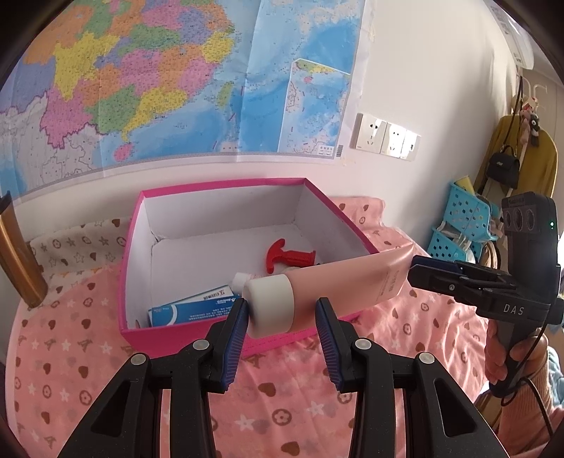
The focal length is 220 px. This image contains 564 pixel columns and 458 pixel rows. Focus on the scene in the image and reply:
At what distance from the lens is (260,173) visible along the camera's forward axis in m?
0.393

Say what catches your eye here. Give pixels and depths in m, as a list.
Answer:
- pink tube [338, 282]: 0.131 m
- box [134, 268]: 0.212 m

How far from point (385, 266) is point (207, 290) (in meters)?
0.240

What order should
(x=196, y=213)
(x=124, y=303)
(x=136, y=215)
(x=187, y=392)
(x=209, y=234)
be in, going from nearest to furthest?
(x=187, y=392)
(x=124, y=303)
(x=136, y=215)
(x=196, y=213)
(x=209, y=234)

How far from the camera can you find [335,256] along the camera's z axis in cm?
34.6

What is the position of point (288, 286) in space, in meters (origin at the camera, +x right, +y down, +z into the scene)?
(0.003, 0.021, 0.118)

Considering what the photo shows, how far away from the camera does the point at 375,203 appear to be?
1.737ft

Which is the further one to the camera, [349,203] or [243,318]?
[349,203]

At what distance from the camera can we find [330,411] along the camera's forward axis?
19.1 cm

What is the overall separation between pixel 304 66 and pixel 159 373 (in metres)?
0.435

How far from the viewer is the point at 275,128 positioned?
345mm

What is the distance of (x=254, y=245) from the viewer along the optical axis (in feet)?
1.270

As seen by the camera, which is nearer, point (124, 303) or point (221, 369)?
point (221, 369)

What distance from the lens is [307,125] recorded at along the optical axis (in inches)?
14.27

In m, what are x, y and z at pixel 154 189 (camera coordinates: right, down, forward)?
(-0.201, -0.092, 0.289)

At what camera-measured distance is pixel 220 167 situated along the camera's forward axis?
35.3 centimetres

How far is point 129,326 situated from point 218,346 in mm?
137

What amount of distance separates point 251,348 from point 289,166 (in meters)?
0.333
